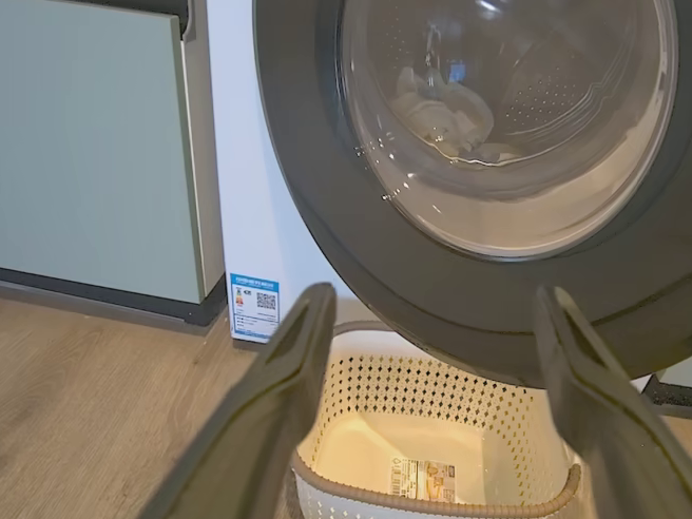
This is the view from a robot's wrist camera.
### Which is closer to where the photo was taken from, the surface at (456,176) or the surface at (301,261)?
The surface at (456,176)

### Which is closer to where the photo was taken from, the surface at (425,416) or the surface at (575,74)?
The surface at (575,74)

### Which is closer to where the photo was taken from, the surface at (554,11) or the surface at (305,169)?
The surface at (554,11)

### How far away from the viewer does the surface at (248,22) sit? Report lengths in mm.
538 mm

### What's the length of the vector from the surface at (456,176) to the surface at (248,22)? Report lengths in mm.
267 mm

### Find the distance between the surface at (425,416) and the surface at (301,261). Report lengths in mm.
267 mm

